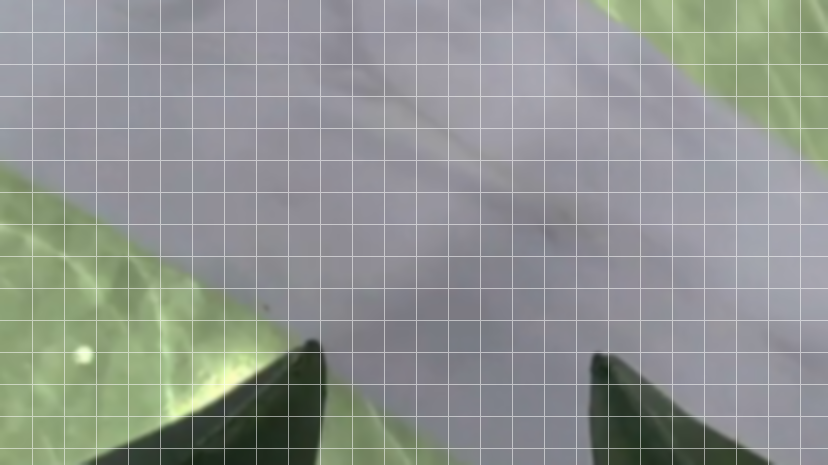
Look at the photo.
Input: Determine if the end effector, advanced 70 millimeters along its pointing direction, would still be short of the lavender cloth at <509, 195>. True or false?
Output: True
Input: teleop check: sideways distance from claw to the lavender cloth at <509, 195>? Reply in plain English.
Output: The left/right gap between the gripper fingers and the lavender cloth at <509, 195> measures 14 millimeters to the right.
